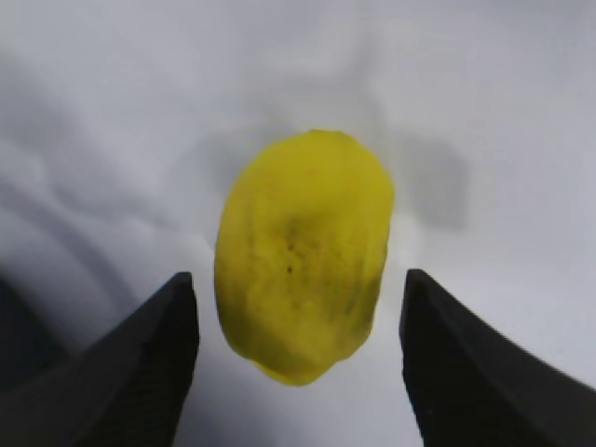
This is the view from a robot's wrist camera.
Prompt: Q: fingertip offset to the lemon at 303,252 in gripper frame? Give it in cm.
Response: right 0.1 / up 2.2 / back 1.2

